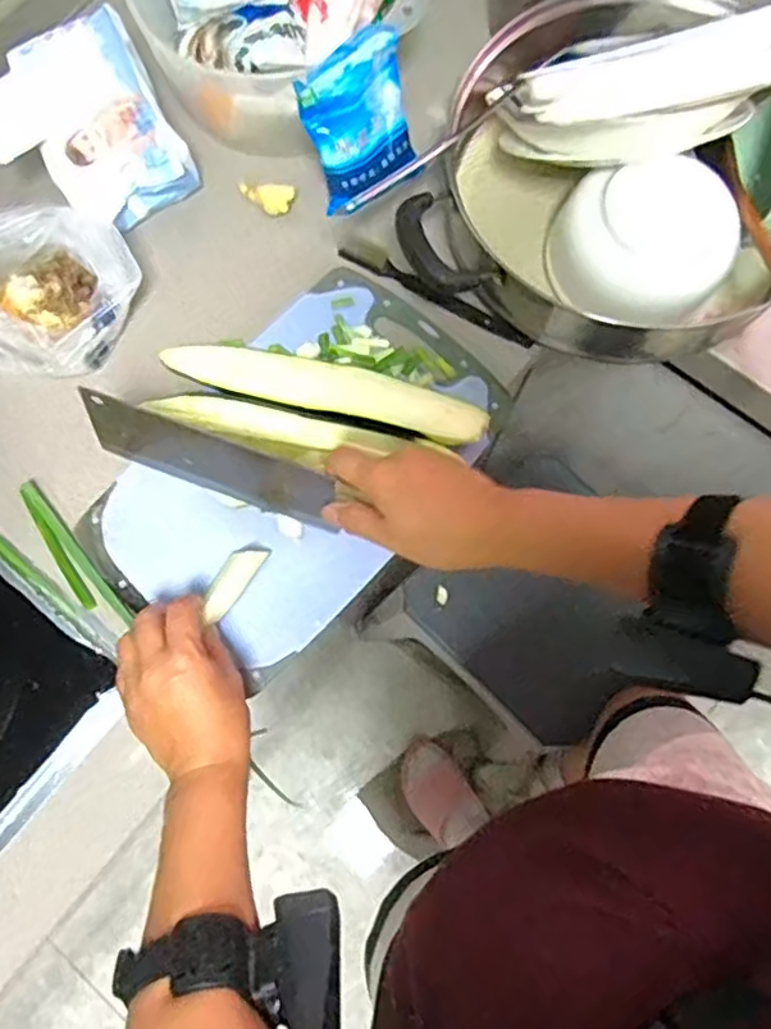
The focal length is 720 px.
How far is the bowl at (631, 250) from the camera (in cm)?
59.2
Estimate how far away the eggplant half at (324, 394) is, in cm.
59.9
